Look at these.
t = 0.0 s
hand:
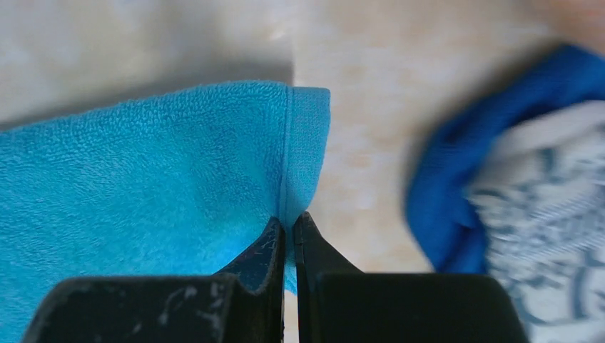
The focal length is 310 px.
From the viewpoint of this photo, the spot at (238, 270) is 0.079 meters away.
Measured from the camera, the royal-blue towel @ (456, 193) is 0.180 meters away.
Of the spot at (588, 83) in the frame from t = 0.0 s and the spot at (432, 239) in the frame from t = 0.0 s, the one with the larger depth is the spot at (432, 239) in the frame from t = 0.0 s.
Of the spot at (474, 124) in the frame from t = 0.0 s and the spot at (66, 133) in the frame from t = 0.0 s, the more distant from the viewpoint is the spot at (474, 124) in the frame from t = 0.0 s.
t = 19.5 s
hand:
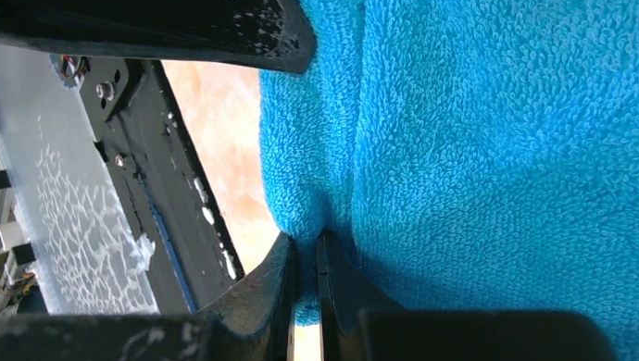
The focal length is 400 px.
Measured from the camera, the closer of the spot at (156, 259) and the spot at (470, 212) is the spot at (470, 212).
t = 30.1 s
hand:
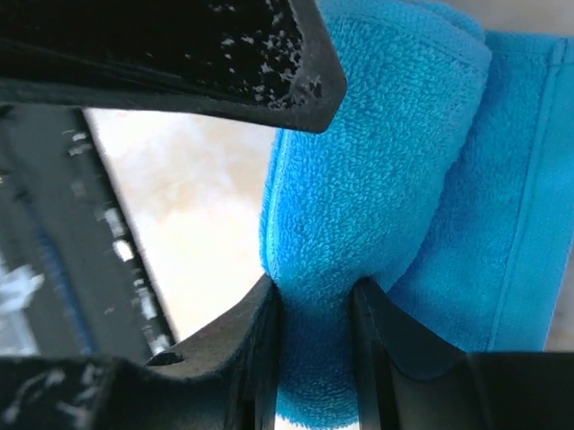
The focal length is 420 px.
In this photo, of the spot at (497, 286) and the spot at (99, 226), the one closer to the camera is the spot at (497, 286).
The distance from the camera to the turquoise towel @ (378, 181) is 0.106 meters.
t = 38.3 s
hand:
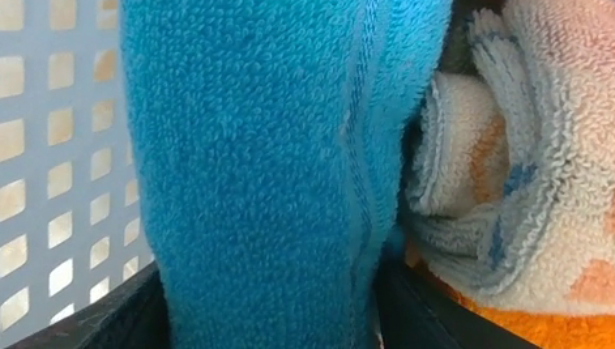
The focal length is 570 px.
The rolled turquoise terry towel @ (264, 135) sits 0.099 meters from the camera.
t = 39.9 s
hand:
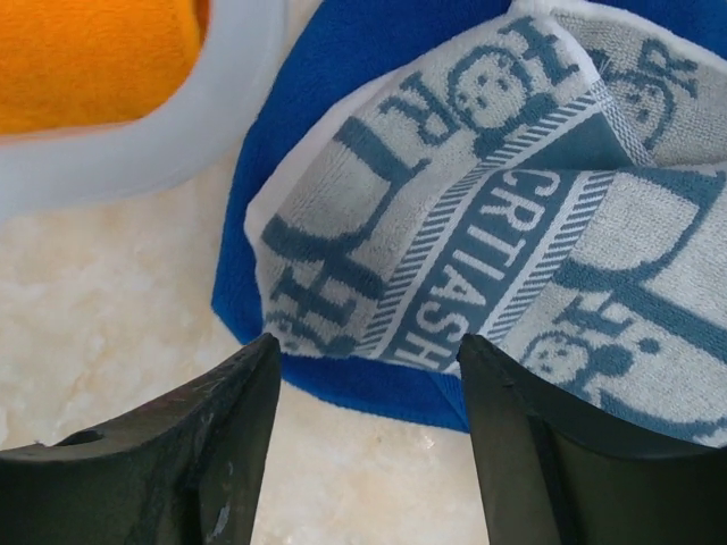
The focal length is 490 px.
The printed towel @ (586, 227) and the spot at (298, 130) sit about 0.102 meters from each other.
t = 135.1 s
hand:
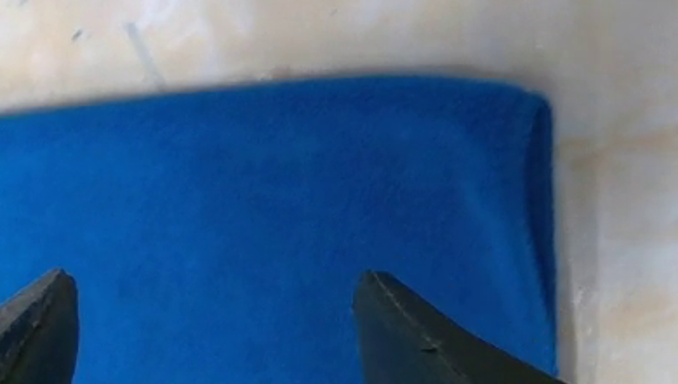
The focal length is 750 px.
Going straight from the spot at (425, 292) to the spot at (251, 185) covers 0.058 meters.
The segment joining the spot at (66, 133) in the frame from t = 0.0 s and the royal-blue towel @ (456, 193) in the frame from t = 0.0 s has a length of 0.196 meters.
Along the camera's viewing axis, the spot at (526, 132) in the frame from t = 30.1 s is 0.112 meters out.
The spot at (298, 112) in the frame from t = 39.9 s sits 0.175 meters from the camera.
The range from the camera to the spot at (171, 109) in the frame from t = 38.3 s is 0.099 meters.
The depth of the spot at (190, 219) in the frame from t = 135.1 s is 0.229 meters.
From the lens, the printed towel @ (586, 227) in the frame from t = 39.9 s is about 0.148 meters away.
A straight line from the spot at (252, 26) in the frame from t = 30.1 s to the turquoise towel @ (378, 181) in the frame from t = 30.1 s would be 0.053 meters long.
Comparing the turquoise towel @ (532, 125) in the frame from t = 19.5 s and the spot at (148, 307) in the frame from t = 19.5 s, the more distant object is the spot at (148, 307) in the frame from t = 19.5 s.
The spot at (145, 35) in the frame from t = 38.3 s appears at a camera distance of 0.097 meters.
